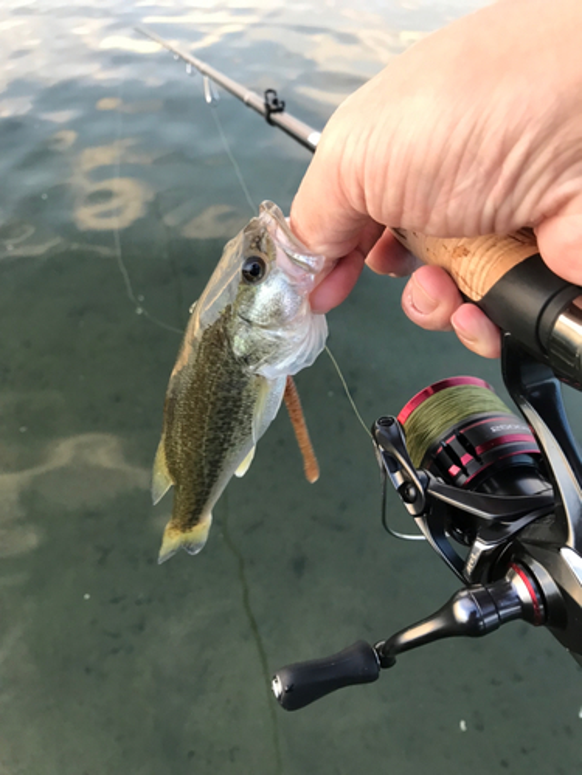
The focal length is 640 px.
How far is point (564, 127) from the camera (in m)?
0.167
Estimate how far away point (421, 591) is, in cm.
34.9
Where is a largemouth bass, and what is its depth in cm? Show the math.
Location: (233, 369)
Edges: (162, 561), (286, 223)
Size in the image = √((286 - 162)² + (561 - 223)²) = 360 px
True size ≈ 14.6 cm
Distance = focal length × true size / size in the image = 640 × 14.6 / 360 = 26.0 cm
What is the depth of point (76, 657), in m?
0.331
